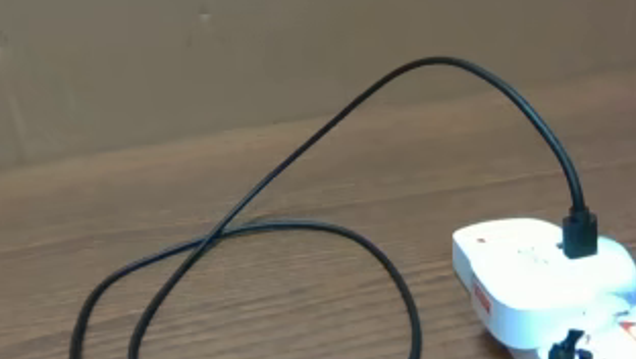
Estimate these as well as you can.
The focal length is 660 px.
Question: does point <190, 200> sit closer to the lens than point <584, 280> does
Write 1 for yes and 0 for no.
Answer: 0

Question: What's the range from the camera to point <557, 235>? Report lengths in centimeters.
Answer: About 34.5 cm.

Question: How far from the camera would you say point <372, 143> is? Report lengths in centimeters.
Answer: Around 58.9 cm.

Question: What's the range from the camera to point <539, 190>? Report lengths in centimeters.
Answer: About 49.9 cm.

